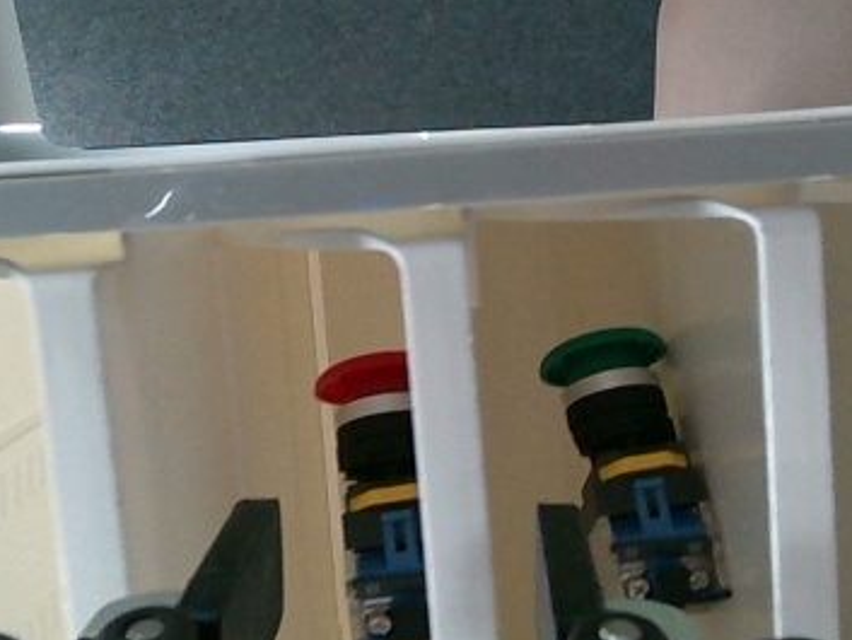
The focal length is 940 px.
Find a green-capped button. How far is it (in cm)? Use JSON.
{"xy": [604, 358], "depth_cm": 27.1}
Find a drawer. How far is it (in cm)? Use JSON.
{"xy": [440, 368], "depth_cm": 17.1}
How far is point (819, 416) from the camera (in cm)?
17.7
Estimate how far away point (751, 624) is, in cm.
21.8
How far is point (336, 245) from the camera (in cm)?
17.6
